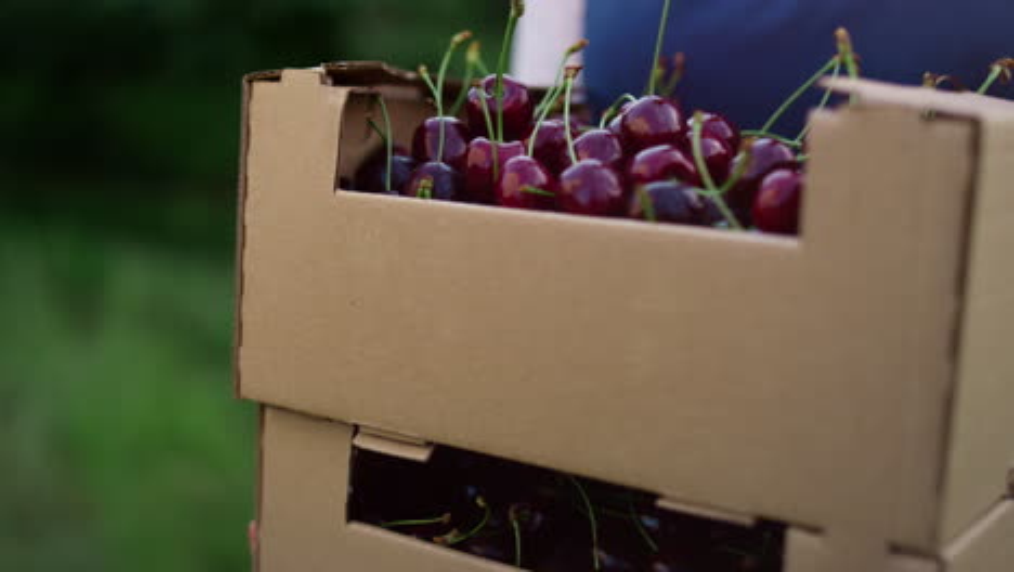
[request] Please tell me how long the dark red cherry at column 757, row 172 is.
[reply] 1.1 in
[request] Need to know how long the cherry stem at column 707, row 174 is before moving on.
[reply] 1.7 in
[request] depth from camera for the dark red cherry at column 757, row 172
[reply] 25.3 in
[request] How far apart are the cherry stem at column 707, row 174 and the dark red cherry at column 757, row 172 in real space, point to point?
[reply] 0.9 in
